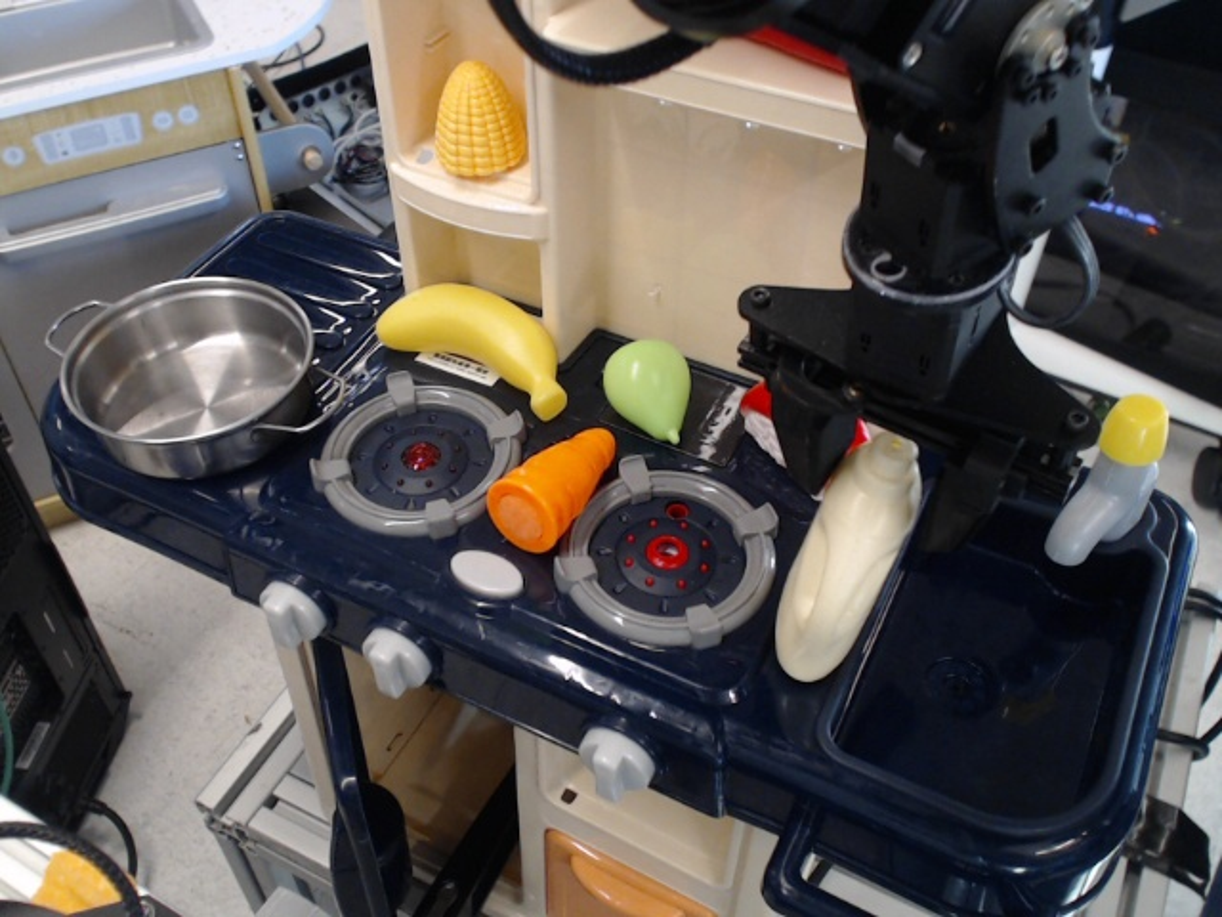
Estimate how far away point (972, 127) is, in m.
0.247
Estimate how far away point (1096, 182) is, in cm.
25.9
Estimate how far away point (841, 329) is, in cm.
32.1
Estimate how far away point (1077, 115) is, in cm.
23.4
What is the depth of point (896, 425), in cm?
32.9
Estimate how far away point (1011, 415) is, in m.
0.299
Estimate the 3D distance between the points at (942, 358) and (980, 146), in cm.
6.0
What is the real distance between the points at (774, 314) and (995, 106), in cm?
11.5
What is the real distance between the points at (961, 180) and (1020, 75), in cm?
3.1
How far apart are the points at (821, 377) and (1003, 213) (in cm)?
9.9
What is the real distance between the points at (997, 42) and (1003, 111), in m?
0.013
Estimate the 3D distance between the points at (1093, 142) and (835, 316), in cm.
9.2
